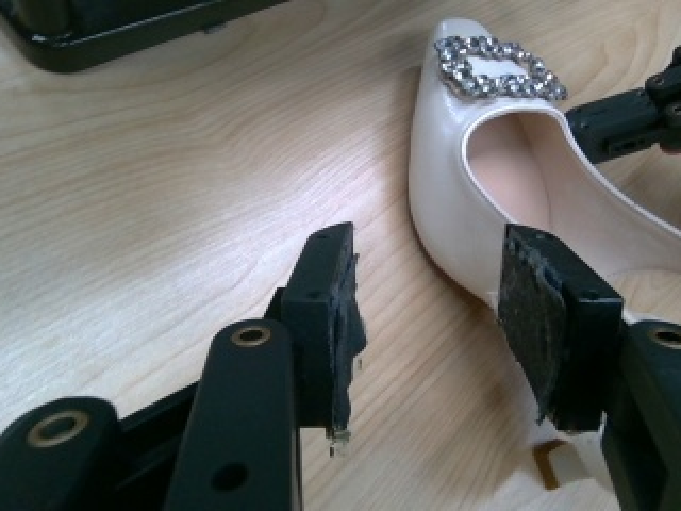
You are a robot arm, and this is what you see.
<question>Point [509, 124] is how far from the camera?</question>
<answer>0.20 m</answer>
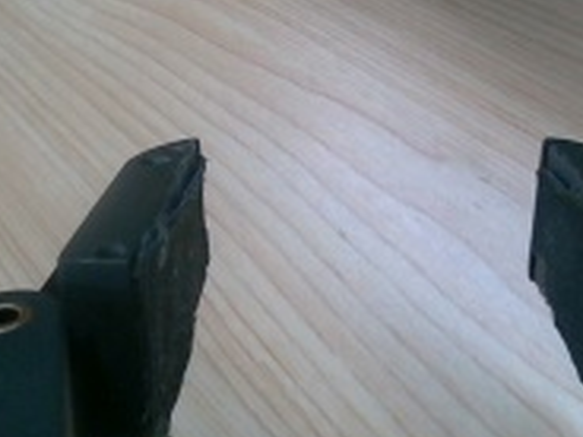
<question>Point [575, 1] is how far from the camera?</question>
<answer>0.20 m</answer>
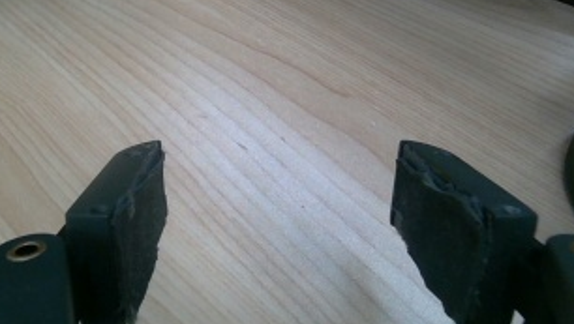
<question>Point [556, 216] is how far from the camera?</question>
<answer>0.15 m</answer>
